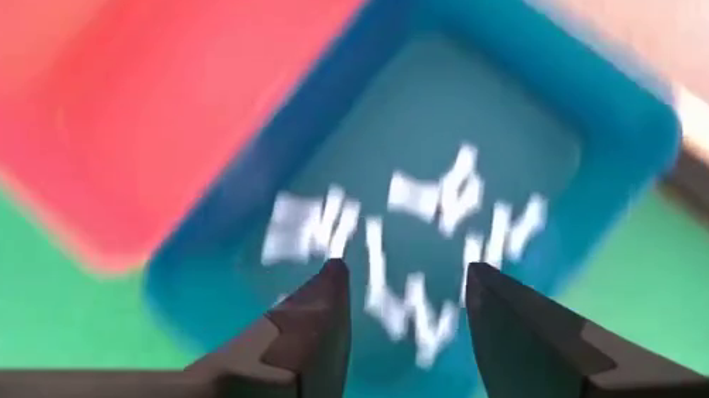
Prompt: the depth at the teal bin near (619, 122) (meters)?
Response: 0.18 meters

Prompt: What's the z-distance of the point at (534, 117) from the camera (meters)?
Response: 0.22 meters

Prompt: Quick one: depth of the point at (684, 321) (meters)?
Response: 0.21 meters

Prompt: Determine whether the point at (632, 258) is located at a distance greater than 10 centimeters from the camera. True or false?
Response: True

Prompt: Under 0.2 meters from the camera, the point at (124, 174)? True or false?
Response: False

